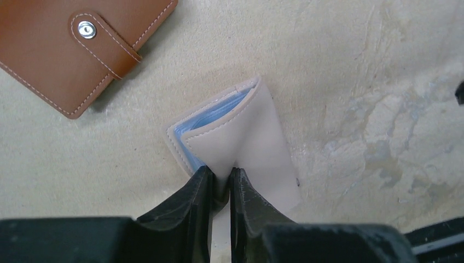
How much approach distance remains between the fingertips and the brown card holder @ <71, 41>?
Roughly 5.4 cm ahead of the tips.
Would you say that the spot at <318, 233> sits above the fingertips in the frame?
No.
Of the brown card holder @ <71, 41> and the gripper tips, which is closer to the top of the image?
The brown card holder @ <71, 41> is closer to the top edge than the gripper tips.
